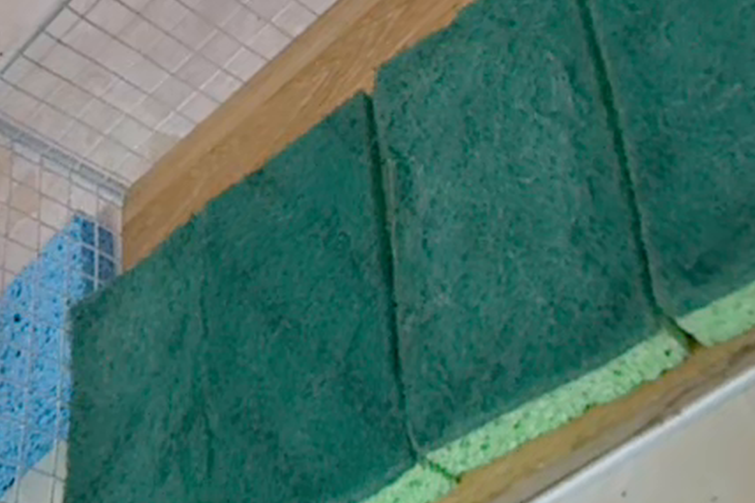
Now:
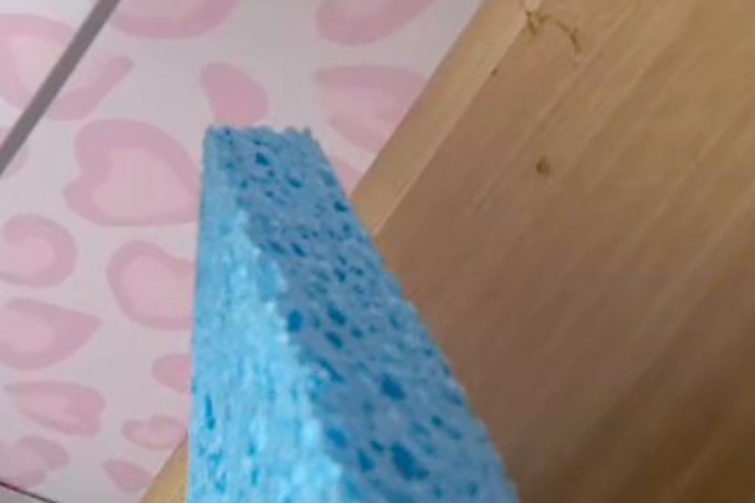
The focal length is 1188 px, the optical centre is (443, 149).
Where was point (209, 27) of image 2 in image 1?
out of view
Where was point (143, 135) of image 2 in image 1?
out of view
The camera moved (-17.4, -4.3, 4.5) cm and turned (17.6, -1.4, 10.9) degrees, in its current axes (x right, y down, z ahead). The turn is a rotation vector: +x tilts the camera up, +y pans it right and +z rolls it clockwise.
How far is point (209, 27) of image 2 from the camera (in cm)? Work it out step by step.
In image 1: out of view, so can't triangulate
Estimated depth ≈ 52.6 cm
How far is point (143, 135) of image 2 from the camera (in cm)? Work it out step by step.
In image 1: out of view, so can't triangulate
Estimated depth ≈ 56.9 cm
